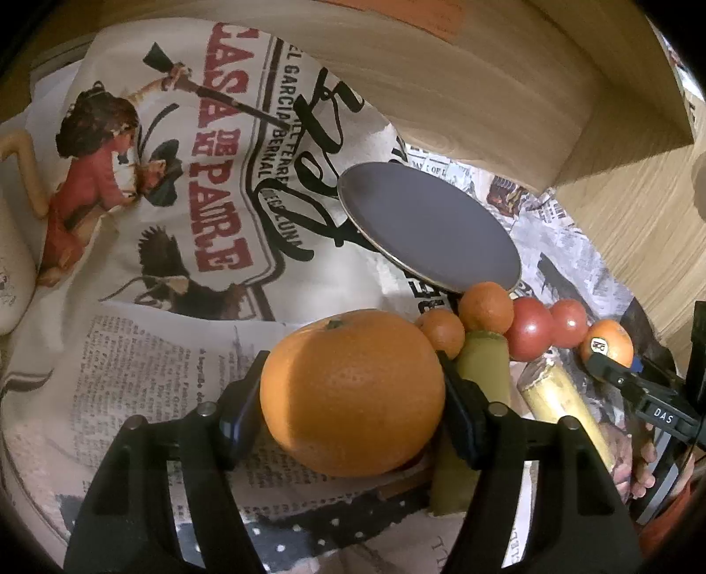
Query: Estimate the distance from the camera to the spot at pixel (480, 312). Answer in centimetres.
Result: 14.8cm
Query: How do the spot at pixel (196, 247) and the spot at pixel (462, 423) compare, which is closer to the camera?
Result: The spot at pixel (462, 423)
Query: Tell me if the spot at pixel (189, 326) is nearer to the camera than 5.2cm. Write 1 for yes and 0 for no.
Result: 0
Query: The spot at pixel (309, 419) or the spot at pixel (174, 239): which one is farther away from the camera?
Result: The spot at pixel (174, 239)
Query: Tell me how far it is between the spot at pixel (196, 247) and the spot at pixel (462, 423). Answer in centimetres.
Result: 18.1cm
